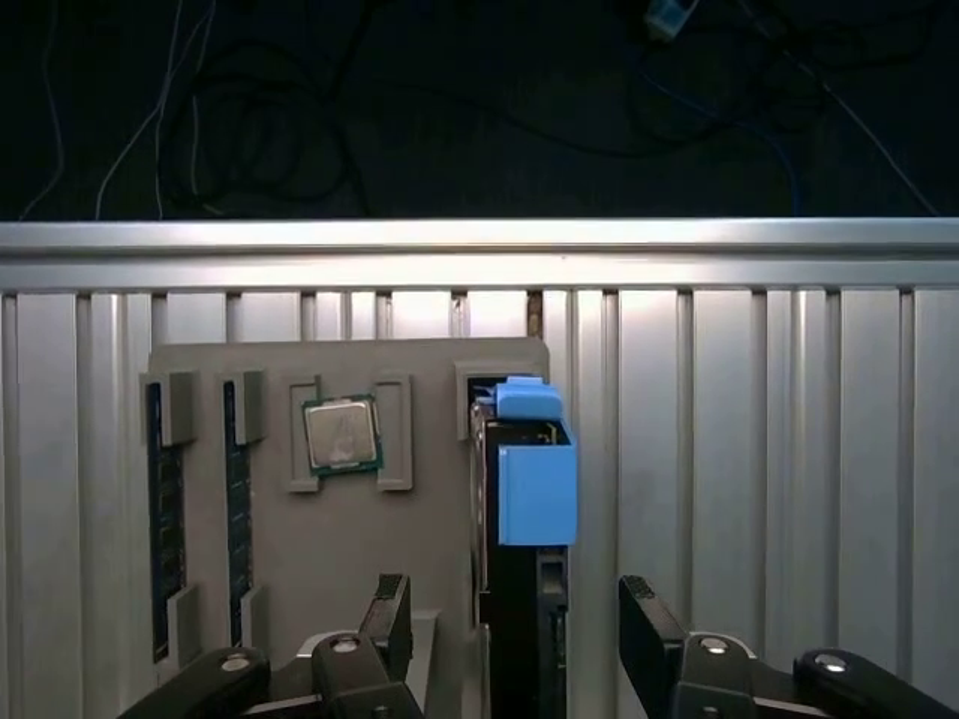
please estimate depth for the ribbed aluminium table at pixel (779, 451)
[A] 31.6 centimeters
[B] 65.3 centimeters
A
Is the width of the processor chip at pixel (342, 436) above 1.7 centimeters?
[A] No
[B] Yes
B
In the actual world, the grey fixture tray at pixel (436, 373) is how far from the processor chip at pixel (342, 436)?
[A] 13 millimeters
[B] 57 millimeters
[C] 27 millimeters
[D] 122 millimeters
B
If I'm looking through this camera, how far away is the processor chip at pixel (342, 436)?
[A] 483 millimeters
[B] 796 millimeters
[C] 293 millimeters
C
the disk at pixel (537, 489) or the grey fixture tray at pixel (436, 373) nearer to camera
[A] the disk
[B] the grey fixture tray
A
